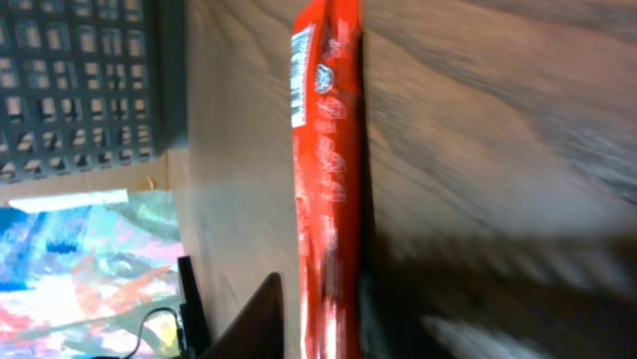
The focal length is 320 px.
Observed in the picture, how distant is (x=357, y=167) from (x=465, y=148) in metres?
0.03

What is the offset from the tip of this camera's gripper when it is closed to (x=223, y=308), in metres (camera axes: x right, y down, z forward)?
(-0.091, 0.094, 0.224)

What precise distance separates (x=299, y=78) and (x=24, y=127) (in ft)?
1.26

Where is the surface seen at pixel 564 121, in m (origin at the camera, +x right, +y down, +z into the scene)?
(0.037, -0.008, 0.047)

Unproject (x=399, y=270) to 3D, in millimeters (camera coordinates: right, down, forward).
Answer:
(21, 24, 82)

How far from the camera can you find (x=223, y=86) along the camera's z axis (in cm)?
22.7

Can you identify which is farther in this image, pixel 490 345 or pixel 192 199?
pixel 192 199

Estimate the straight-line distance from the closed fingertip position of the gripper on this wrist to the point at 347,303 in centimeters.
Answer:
1.1

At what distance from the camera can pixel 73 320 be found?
0.91 meters

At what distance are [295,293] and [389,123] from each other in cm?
9.9

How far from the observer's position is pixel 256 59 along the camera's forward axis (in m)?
0.16

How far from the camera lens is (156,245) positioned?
968mm

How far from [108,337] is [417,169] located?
1.20m

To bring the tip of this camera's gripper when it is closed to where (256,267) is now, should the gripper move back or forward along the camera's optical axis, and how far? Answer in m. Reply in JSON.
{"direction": "forward", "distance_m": 0.104}

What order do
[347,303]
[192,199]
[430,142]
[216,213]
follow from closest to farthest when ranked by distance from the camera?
[430,142] < [347,303] < [216,213] < [192,199]

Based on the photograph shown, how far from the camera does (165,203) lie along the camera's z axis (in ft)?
3.11

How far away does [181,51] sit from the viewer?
0.39 meters

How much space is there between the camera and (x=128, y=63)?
35.9cm

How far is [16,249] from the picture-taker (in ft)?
2.65

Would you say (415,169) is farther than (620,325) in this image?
Yes

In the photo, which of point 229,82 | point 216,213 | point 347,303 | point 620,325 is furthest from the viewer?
point 216,213

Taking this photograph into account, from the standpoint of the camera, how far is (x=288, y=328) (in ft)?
0.52

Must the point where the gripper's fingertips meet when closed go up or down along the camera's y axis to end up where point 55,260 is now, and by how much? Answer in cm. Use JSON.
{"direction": "down", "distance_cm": 18.7}

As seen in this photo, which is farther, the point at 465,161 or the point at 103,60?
the point at 103,60

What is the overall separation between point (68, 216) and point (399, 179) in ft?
3.35

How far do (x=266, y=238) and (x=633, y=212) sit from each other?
0.503 ft

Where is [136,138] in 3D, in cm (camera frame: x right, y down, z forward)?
(-22.3, -5.0, 40.1)
